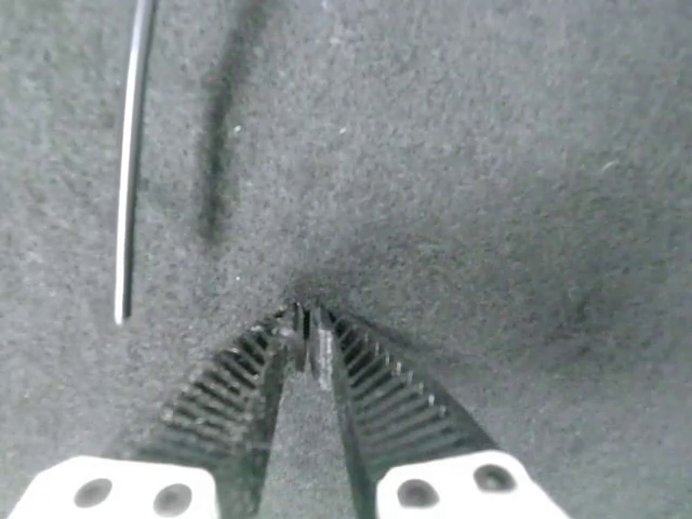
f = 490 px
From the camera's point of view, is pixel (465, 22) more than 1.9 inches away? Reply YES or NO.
YES.
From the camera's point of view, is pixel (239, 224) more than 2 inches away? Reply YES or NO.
YES.
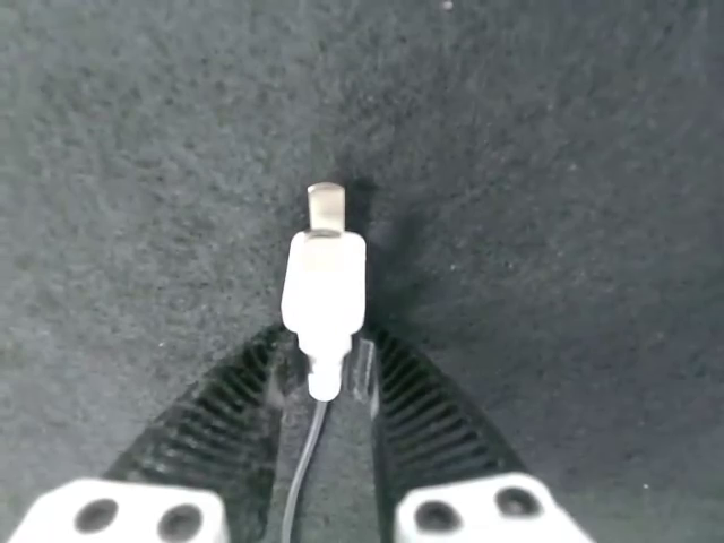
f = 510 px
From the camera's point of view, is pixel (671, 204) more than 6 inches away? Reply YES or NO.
NO.
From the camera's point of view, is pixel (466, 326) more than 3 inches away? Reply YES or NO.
YES.
